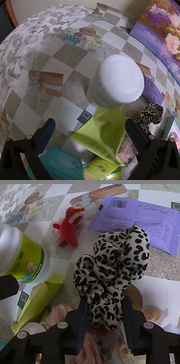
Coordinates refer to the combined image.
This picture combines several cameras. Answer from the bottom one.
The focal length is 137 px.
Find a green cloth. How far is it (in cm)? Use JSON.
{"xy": [39, 300], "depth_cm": 11.0}
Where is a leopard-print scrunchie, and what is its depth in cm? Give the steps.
Position in the image: (112, 267)
Edge pixels: (78, 259), (131, 283)
Apparent span = sqrt((131 - 78)^2 + (283 - 259)^2) = 58 px
Physical span ≈ 5.1 cm
Distance = focal length * physical span / apparent span = 137 * 5.1 / 58 = 12.0 cm
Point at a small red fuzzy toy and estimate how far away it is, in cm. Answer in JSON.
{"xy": [69, 227], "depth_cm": 16.1}
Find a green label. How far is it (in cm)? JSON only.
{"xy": [28, 258], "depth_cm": 13.6}
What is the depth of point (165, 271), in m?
0.127
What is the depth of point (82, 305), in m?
0.103
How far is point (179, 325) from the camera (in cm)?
10.4
